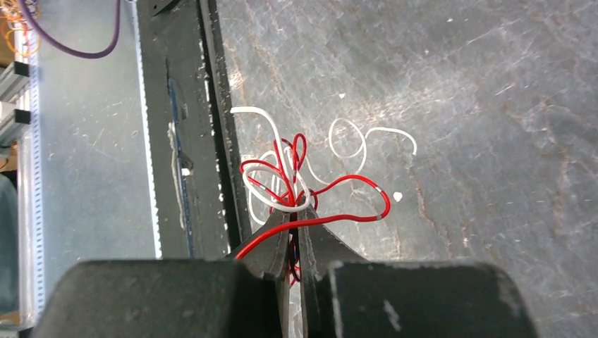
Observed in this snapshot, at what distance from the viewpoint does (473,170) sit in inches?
8.29

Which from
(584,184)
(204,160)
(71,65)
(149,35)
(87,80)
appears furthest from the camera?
(71,65)

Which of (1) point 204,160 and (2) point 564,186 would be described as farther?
(1) point 204,160

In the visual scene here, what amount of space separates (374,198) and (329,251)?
0.563 feet

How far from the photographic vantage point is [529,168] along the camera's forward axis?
194 mm

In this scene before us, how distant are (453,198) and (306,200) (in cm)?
13.4

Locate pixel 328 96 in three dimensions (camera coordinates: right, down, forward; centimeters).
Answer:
(2.8, -6.6, 27.3)

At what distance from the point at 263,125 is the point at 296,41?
0.088m

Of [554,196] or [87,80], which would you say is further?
[87,80]

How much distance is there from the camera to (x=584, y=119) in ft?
0.595

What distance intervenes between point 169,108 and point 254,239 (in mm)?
341

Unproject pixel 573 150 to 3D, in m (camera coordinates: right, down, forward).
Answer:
(0.168, -0.012, 0.183)

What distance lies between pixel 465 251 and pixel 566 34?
0.496 ft

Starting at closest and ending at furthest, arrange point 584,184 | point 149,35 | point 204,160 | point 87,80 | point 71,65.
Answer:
point 584,184 < point 204,160 < point 149,35 < point 87,80 < point 71,65

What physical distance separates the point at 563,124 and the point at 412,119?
3.54 inches

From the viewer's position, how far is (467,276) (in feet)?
0.108

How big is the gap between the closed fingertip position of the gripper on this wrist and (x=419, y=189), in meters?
0.122

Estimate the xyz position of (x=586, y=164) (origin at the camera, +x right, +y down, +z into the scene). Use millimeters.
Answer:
(172, -3, 180)

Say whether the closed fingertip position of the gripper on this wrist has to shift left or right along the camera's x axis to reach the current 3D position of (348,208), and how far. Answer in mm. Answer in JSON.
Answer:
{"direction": "right", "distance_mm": 44}

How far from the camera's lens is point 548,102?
0.626 ft

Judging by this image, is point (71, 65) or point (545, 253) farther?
point (71, 65)

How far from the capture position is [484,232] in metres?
0.205

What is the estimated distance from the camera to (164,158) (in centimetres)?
38.6

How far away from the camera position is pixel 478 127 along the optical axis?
8.28 inches

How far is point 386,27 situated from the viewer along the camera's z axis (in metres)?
0.249

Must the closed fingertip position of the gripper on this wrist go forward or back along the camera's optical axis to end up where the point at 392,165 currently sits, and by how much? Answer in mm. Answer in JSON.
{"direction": "forward", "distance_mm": 91}

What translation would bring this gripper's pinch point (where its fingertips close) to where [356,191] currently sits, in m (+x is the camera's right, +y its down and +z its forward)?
(0.051, 0.001, 0.105)
